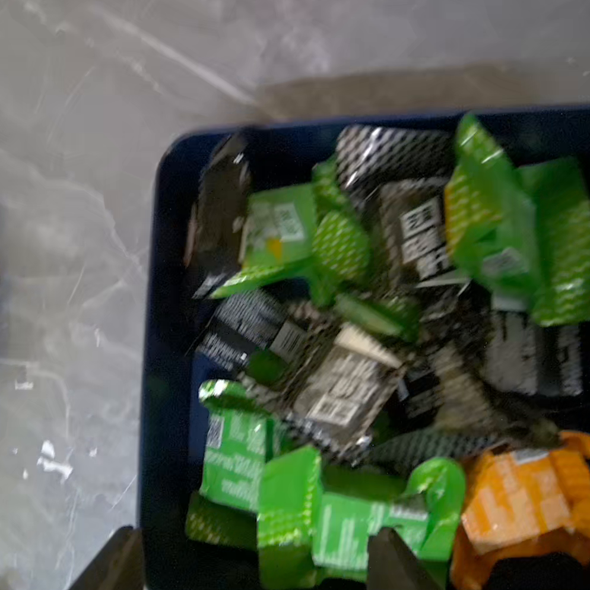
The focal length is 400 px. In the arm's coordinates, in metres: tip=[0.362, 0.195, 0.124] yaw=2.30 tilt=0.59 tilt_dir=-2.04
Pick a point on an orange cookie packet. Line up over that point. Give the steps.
Orange cookie packet: pixel (530, 512)
Where the gripper would land: (286, 463)
Gap right in the image ~ 0.100 m
Gap up in the image ~ -0.019 m
Image right, in the arm's axes = (cos(yaw), sin(yaw)) = (cos(2.30), sin(2.30)) = (-0.666, 0.746)
Image up, in the arm's axes = (-sin(yaw), cos(yaw)) = (-0.746, -0.666)
Move = gap right * image right + gap up * image up = 0.100 * (-0.666, 0.746) + (-0.019) * (-0.746, -0.666) = (-0.052, 0.087) m
Goal = tip + move = (0.362, 0.195) + (-0.052, 0.087) = (0.310, 0.282) m
Distance to move = sqrt((-0.052)**2 + 0.087**2) = 0.101 m
Lined up to begin with (within 0.02 m)? 0.101 >= 0.02, so no
